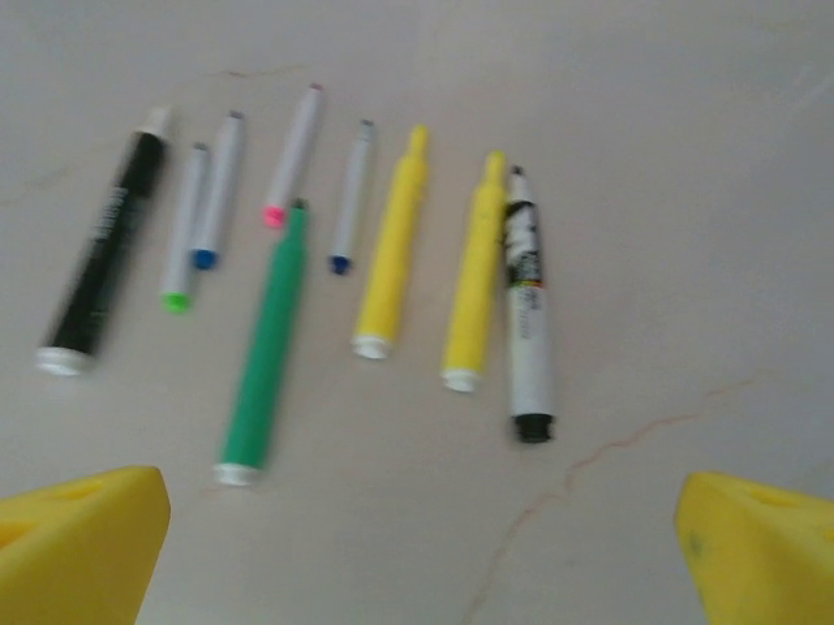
<question>How far apart sideways are the gripper tips and the black-and-white whiteboard marker at column 531, row 367, and in what direction?
1. 4.4 centimetres right
2. 4.4 centimetres left</question>
<answer>1</answer>
<question>What's the z-distance of the black marker at column 68, row 354 from the camera?
1. 4.0 centimetres
2. 19.1 centimetres
3. 8.7 centimetres</question>
<answer>2</answer>
<question>How distant is the black cap at column 531, row 426 from the gripper fingertips?
1. 10.9 centimetres
2. 5.5 centimetres
3. 2.7 centimetres
4. 1.4 centimetres</question>
<answer>1</answer>
<question>If we only count the gripper's forward direction, how far is the black-and-white whiteboard marker at column 531, row 367 from the fingertips?
1. 5.8 centimetres
2. 10.3 centimetres</question>
<answer>2</answer>
<question>Say whether the arm needs to shift left or right to align with the green pen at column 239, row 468.
1. right
2. left</question>
<answer>2</answer>
